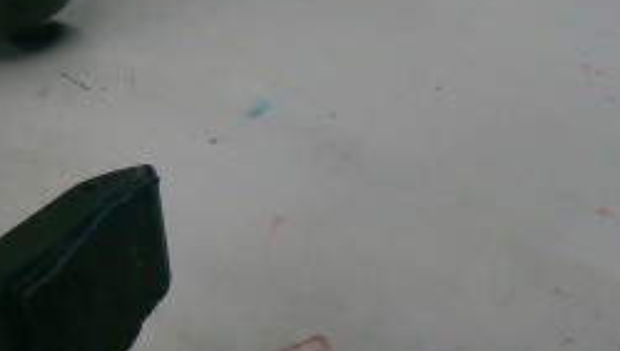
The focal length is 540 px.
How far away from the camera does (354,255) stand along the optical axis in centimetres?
16.0

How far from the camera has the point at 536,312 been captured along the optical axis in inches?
5.45

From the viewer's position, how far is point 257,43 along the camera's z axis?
25.4cm

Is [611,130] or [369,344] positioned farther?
[611,130]

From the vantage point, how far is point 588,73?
8.39 inches

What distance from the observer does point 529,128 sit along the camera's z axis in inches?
7.57

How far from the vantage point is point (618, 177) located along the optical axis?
0.555 feet

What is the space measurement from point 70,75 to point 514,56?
19.3cm

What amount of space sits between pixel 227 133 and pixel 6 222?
76 millimetres

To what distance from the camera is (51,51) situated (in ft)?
0.880

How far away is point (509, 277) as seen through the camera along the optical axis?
147 mm

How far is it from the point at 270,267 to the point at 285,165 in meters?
0.044

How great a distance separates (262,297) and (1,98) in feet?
0.525

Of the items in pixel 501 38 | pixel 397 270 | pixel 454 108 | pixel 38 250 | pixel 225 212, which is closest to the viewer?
pixel 38 250

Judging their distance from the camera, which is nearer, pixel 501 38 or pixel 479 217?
pixel 479 217

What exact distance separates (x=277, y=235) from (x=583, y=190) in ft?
0.328

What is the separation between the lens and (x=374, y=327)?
0.142m

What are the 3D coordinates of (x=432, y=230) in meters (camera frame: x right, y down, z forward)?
(0.038, 0.017, 0.163)

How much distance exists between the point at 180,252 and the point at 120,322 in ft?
0.301

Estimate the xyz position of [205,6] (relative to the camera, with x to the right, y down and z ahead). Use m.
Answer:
(-0.053, -0.087, 0.287)

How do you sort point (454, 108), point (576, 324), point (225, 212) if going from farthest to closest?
point (454, 108)
point (225, 212)
point (576, 324)

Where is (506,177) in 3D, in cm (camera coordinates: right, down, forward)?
(6.6, 0.1, 17.5)
